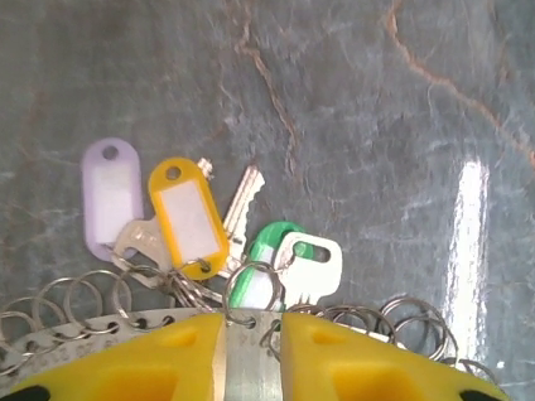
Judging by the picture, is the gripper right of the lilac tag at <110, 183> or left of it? Right.
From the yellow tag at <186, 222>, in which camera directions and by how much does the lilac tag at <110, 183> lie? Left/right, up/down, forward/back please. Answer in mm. 31 millimeters to the left, 14 millimeters up, 9 millimeters forward.
